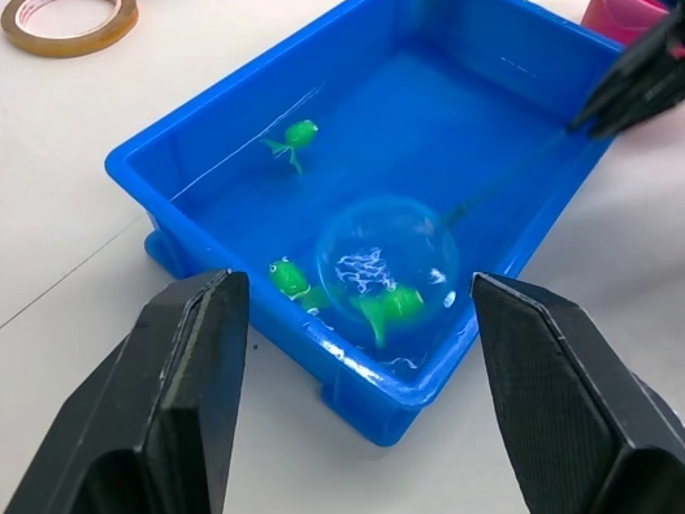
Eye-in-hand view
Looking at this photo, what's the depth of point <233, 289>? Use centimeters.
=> 8.6 cm, roughly.
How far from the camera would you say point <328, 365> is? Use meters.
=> Its depth is about 0.207 m.
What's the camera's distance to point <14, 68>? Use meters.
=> Depth: 0.354 m.
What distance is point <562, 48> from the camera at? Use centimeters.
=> Roughly 30.9 cm from the viewpoint.
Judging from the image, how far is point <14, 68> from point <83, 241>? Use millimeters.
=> Roughly 174 mm in a straight line.
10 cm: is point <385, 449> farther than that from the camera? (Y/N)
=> Y
